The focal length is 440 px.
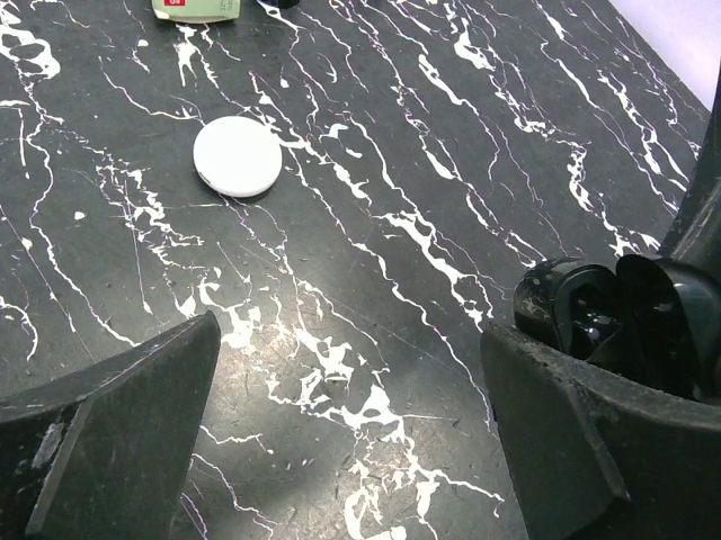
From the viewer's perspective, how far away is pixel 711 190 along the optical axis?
0.387ft

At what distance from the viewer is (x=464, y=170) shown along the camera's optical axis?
32.1 centimetres

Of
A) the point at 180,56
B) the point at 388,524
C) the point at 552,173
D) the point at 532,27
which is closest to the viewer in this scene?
the point at 388,524

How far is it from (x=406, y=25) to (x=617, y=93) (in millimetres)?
221

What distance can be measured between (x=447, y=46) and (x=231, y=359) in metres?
0.31

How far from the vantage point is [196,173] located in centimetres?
25.5

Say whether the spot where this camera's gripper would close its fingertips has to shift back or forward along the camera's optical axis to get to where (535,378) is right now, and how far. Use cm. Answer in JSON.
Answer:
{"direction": "back", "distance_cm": 4.7}

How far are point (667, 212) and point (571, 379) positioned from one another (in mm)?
375

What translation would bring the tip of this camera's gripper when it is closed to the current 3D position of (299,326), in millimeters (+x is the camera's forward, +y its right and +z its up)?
(92, -27, -11)

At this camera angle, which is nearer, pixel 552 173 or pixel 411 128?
pixel 411 128

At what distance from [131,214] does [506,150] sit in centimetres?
26.9

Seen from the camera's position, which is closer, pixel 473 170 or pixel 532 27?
pixel 473 170

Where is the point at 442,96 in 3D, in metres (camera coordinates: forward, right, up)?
(0.342, 0.070, 0.138)

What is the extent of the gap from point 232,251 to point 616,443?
21.0 centimetres

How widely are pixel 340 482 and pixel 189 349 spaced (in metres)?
0.13

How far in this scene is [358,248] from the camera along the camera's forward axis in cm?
27.1

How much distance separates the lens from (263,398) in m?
0.22

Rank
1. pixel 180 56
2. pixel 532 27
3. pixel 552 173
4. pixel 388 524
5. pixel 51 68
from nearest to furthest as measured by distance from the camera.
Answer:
pixel 388 524 → pixel 51 68 → pixel 180 56 → pixel 552 173 → pixel 532 27

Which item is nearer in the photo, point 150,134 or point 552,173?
point 150,134

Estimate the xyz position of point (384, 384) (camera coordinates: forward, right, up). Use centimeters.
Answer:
(24.5, 1.8, -6.2)

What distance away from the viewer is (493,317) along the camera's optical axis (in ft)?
0.93

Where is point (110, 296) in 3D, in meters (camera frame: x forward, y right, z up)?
(0.218, -0.120, -0.012)

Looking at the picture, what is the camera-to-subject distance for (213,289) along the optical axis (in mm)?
235

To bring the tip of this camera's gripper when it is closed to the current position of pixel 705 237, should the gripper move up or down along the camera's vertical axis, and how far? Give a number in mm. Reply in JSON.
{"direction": "up", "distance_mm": 28}

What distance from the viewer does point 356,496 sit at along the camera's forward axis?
219 mm

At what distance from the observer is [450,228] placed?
0.30 m

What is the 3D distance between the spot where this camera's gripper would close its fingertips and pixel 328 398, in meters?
0.10
